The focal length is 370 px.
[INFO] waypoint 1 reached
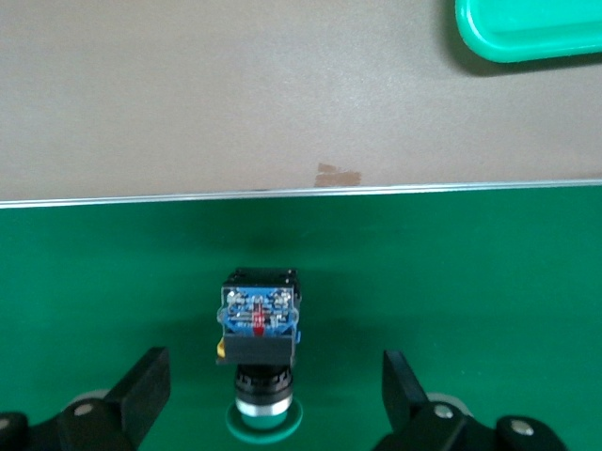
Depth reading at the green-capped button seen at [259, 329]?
14.3 centimetres

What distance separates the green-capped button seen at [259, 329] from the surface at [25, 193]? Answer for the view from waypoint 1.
22.1 centimetres

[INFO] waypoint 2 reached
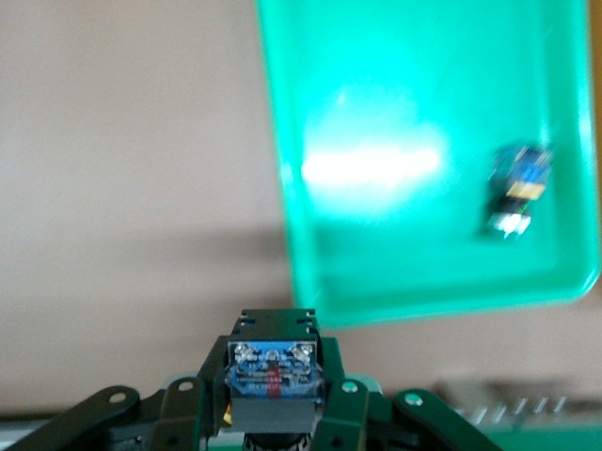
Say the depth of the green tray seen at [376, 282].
32.6 centimetres

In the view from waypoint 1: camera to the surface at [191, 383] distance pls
19.9 centimetres

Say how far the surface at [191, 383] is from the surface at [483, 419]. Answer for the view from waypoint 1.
16.0 centimetres

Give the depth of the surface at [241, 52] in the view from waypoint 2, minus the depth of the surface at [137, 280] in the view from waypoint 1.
12.8 centimetres

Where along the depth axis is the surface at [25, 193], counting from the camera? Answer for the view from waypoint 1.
25.5 centimetres

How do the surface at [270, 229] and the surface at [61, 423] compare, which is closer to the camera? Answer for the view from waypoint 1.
the surface at [61, 423]

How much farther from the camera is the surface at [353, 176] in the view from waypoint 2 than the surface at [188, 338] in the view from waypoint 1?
12.7 centimetres

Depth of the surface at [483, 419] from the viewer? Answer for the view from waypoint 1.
19.4 centimetres

